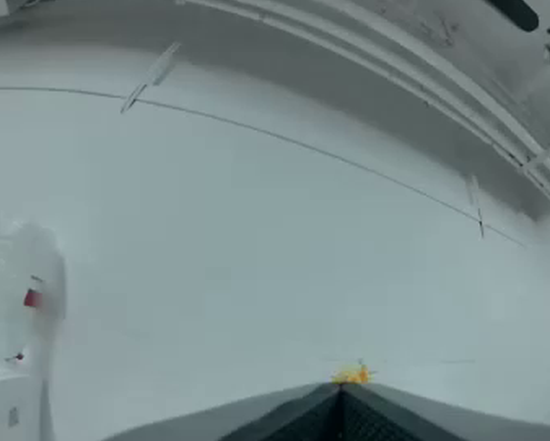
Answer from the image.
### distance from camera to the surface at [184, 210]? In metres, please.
0.983

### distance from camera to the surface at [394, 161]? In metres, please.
1.495

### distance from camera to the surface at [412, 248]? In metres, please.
1.191

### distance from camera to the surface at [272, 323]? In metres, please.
0.857

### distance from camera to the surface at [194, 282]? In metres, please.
0.865

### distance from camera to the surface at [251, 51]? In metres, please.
1.657

